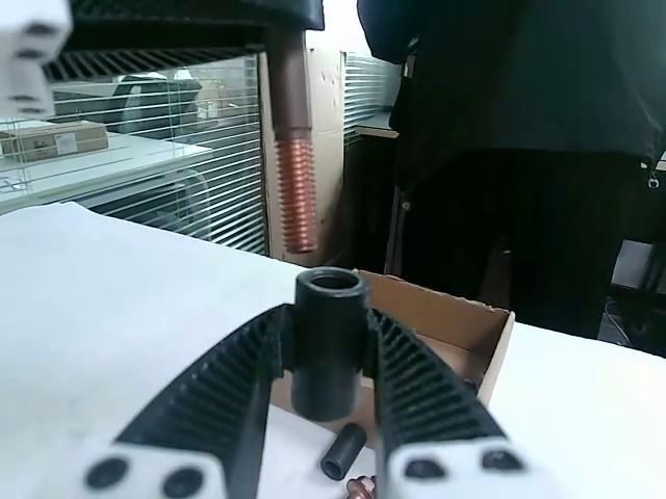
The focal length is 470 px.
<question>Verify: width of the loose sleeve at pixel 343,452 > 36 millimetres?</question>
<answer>nope</answer>
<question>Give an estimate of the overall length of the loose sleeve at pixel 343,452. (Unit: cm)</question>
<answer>That's around 3.8 centimetres.</answer>
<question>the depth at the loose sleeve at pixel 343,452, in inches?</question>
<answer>The depth is 11.8 inches.</answer>
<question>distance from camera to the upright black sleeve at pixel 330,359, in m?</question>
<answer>0.130 metres, roughly.</answer>
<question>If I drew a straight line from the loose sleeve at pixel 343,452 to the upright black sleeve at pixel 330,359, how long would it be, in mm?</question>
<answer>Straight line: 197 millimetres.</answer>
